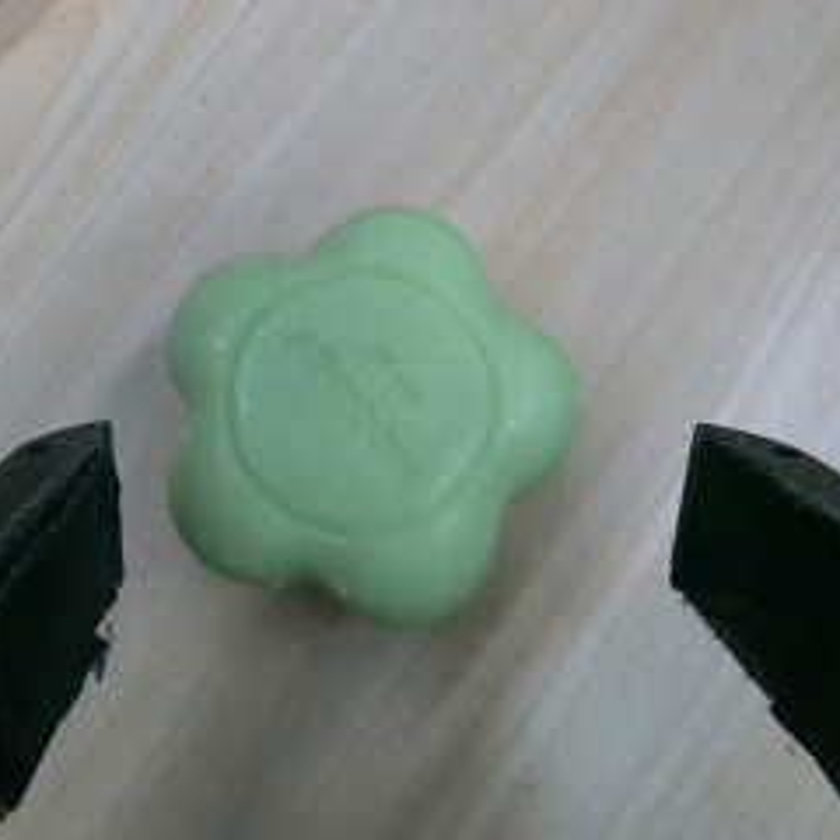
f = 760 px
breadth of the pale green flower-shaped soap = 5.6 cm
